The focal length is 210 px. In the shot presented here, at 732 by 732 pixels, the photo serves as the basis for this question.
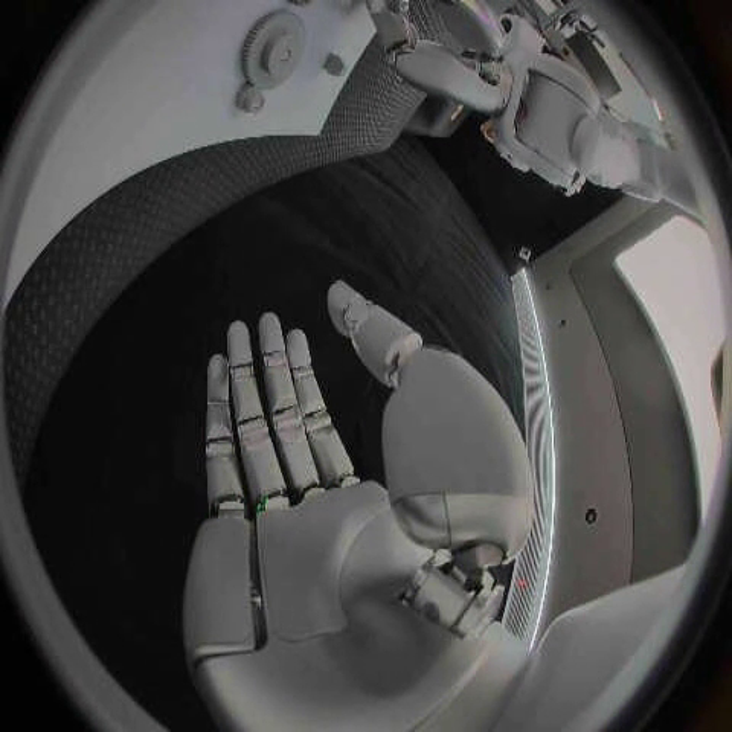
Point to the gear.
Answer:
[279, 43]

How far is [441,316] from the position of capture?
3.155ft

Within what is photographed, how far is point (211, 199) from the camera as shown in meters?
0.16

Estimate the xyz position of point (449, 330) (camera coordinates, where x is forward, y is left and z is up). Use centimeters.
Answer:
(97.5, -44.9, 14.0)

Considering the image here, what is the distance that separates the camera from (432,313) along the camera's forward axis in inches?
36.25

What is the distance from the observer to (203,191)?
143 millimetres

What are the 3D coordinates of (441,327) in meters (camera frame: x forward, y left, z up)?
(0.940, -0.393, 0.146)

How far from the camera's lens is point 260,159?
0.18 meters

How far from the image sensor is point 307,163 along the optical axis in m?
0.28

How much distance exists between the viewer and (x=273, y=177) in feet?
0.77

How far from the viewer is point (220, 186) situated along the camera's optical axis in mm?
160
